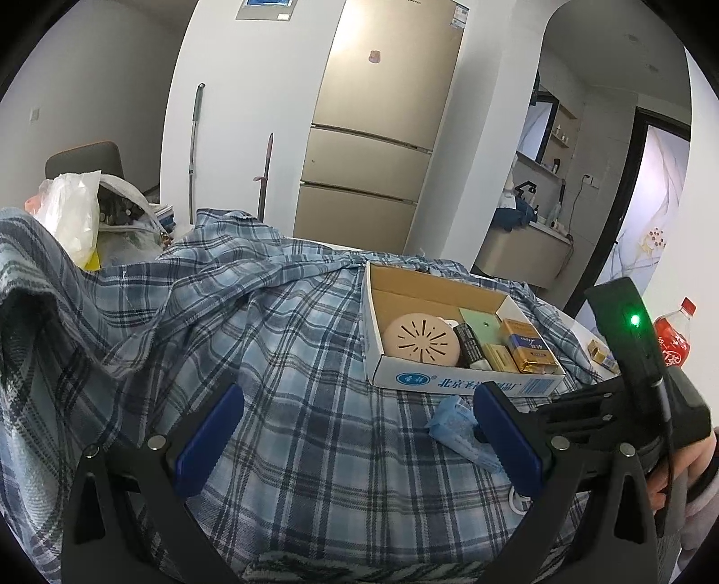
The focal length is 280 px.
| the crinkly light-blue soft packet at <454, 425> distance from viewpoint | 19.7cm |
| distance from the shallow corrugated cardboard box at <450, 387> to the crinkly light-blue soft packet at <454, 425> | 5.1cm |
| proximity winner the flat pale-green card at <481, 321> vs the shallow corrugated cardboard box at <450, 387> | The shallow corrugated cardboard box |
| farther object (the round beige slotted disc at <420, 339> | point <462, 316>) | Point <462, 316> |
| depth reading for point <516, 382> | 24.9cm |
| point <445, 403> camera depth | 21.9cm |
